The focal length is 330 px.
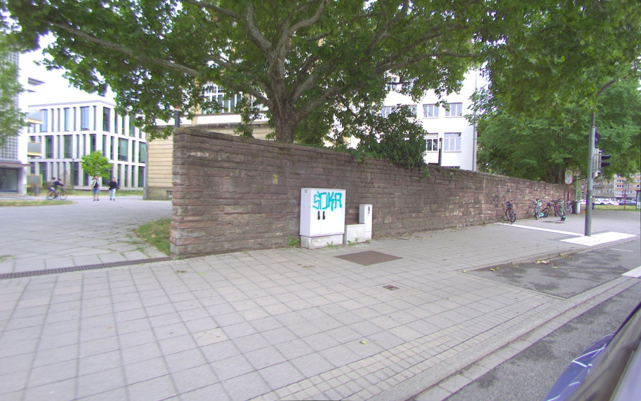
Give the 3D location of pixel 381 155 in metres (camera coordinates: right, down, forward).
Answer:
(1.91, -1.16, 9.76)

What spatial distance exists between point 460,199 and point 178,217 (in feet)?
36.4

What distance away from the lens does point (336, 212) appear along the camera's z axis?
8.10 metres

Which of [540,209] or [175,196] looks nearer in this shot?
[175,196]

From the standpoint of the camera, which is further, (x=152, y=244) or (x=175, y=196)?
(x=152, y=244)

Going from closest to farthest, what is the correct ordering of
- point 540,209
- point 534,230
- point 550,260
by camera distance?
point 550,260, point 534,230, point 540,209

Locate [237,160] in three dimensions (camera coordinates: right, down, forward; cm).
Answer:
(-162, -70, 677)

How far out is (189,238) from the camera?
6193 mm

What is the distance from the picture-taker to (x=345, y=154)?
8896 mm

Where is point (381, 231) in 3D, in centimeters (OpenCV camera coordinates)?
(197, 101, 1000)

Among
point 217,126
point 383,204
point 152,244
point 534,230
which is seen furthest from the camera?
point 217,126

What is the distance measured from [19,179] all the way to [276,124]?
1181 inches

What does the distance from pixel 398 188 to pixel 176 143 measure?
6.81 m

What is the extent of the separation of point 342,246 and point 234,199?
110 inches

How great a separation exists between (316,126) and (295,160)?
542cm

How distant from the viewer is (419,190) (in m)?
11.3

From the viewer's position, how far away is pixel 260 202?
7.18 metres

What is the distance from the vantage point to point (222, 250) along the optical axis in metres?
6.63

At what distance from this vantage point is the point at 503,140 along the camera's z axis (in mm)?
30780

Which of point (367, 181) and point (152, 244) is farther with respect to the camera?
point (367, 181)

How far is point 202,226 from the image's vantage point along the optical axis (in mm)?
6359

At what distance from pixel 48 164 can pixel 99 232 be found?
54468mm

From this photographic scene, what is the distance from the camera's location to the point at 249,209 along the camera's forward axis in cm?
700
